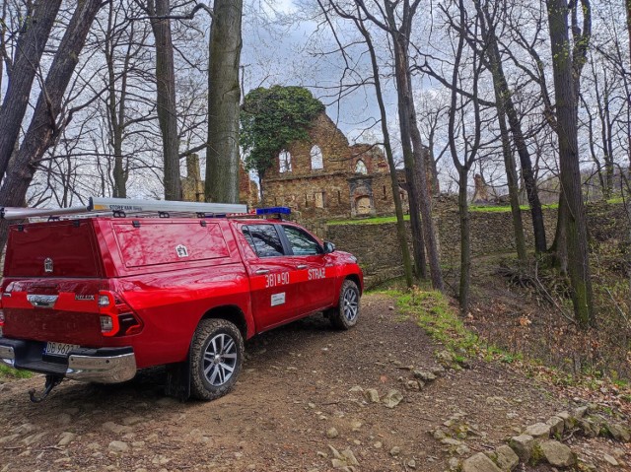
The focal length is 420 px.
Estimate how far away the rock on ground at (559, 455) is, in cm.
367.8
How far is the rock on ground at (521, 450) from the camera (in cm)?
364.8
